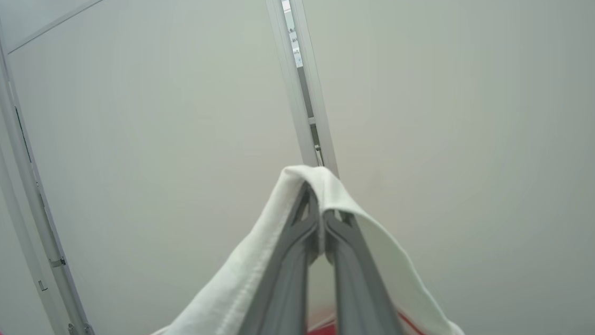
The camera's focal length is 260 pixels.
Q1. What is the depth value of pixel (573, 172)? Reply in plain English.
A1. Around 47.2 centimetres.

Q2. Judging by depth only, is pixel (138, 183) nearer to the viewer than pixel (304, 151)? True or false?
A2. False.

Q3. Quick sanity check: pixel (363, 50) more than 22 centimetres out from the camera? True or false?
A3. True.

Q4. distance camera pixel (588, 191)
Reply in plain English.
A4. I'd estimate 47.2 centimetres.

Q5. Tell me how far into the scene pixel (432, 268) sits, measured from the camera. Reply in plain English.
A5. Its depth is about 59.2 centimetres.

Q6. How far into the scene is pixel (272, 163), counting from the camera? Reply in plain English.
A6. Looks like 62.6 centimetres.

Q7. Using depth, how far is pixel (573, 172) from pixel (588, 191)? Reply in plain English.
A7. Approximately 5.3 centimetres.

